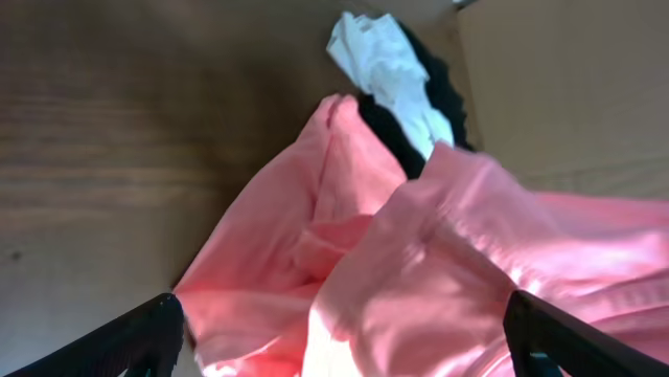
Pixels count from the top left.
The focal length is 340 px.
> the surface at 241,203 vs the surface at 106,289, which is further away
surface at 241,203
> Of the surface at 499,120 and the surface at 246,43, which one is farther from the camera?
surface at 499,120
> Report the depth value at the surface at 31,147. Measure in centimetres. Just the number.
23.3
